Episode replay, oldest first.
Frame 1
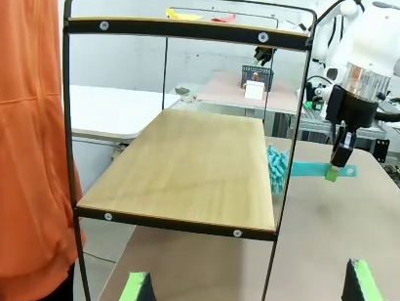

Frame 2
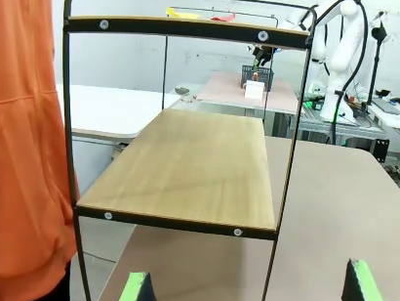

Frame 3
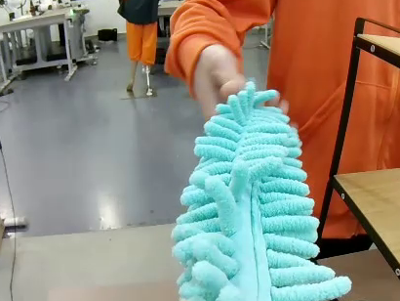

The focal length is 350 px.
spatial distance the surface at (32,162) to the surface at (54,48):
134.3 inches.
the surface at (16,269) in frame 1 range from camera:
18.8 inches.
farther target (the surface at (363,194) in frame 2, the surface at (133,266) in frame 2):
The surface at (363,194) in frame 2.
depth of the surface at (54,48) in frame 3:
212.9 inches.
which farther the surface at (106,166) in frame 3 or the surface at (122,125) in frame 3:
The surface at (122,125) in frame 3.
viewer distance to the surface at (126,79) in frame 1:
125.9 inches.
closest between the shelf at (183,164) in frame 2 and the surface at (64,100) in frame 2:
The surface at (64,100) in frame 2.
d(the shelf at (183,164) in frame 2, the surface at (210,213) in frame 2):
4.5 inches.
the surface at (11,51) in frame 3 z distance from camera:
199.8 inches.
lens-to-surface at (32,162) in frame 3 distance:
106.5 inches.
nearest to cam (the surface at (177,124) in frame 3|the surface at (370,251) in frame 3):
The surface at (370,251) in frame 3.
